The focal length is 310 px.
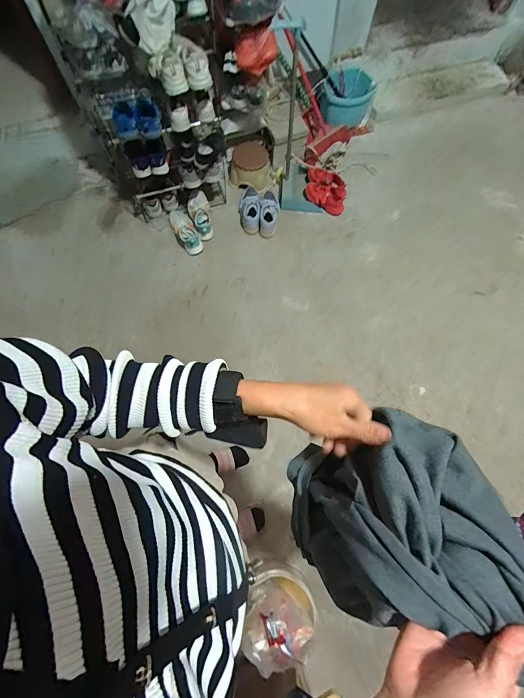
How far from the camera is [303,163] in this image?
5.705ft

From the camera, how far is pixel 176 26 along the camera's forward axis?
121.3 cm

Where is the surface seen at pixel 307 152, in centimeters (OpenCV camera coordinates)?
(25.6, -111.7, 177.5)

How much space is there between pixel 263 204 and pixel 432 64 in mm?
1620

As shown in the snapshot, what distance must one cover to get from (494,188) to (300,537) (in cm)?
231.1

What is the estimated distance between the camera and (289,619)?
0.93m

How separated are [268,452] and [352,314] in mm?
765

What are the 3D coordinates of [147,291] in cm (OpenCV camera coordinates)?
(-58.9, -29.3, 160.5)

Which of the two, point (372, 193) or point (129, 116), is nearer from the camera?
point (129, 116)

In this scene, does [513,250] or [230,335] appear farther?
[513,250]

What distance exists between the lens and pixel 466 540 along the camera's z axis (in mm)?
260

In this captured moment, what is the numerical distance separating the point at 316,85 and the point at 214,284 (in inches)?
50.08

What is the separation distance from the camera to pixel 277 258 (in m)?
1.63

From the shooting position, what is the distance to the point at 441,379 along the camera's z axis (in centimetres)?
143.3

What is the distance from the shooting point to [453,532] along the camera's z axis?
0.877 feet

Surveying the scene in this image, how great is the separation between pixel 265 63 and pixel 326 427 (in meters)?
1.72

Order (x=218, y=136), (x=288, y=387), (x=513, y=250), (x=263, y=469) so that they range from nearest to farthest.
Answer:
(x=288, y=387) < (x=263, y=469) < (x=218, y=136) < (x=513, y=250)

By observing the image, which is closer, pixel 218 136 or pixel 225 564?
pixel 225 564

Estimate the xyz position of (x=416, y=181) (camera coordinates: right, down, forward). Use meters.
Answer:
(0.898, -0.971, 1.815)

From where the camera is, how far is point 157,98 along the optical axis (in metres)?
1.20

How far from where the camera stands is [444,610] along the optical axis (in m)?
0.25

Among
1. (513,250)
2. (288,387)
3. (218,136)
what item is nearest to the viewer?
(288,387)

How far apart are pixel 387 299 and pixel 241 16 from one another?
51.95 inches
